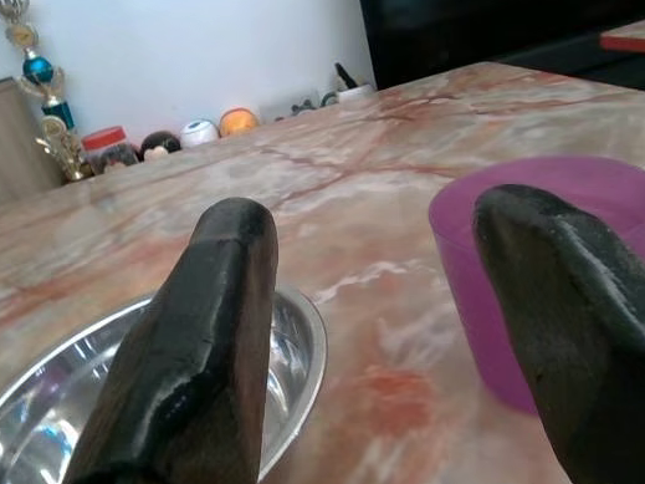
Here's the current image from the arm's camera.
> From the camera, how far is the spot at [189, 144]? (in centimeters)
137.3
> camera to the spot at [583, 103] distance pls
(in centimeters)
49.2
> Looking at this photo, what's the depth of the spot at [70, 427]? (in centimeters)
21.2
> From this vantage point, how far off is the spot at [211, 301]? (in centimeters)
6.2
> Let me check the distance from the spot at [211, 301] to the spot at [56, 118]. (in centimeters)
143.2
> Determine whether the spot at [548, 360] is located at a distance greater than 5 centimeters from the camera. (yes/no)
Yes.
